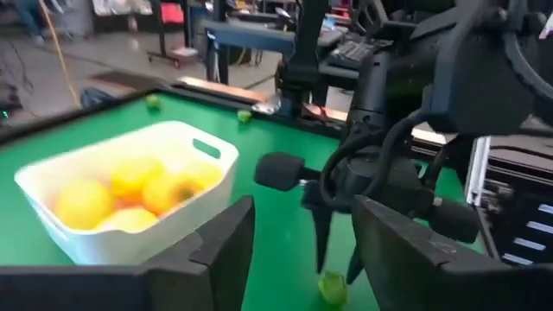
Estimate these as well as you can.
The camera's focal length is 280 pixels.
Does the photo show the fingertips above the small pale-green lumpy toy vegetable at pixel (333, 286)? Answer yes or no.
yes
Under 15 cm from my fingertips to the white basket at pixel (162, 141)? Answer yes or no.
no
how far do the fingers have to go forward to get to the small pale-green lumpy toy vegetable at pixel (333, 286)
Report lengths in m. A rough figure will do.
approximately 0.11 m
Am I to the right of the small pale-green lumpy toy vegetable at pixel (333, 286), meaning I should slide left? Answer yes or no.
no
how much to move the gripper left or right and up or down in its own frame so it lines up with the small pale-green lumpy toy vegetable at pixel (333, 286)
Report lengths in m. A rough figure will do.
right 0.04 m; down 0.15 m
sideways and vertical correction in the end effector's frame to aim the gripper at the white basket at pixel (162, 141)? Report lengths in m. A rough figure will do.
left 0.19 m; down 0.07 m
